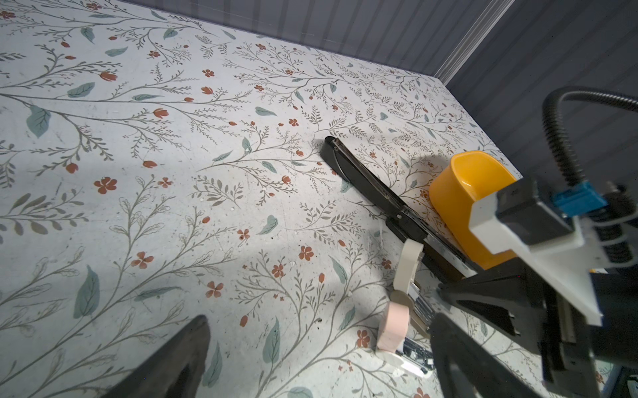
| the spot at pixel 299,197 observed depth | 28.1 cm |
| more distant: the spot at pixel 413,177 or the spot at pixel 154,376 | the spot at pixel 413,177 |
| the spot at pixel 59,92 camera range | 23.5 cm |
| camera depth of the spot at pixel 180,343 | 7.6 cm |
| the spot at pixel 565,284 or the spot at pixel 573,39 in front | the spot at pixel 565,284 |
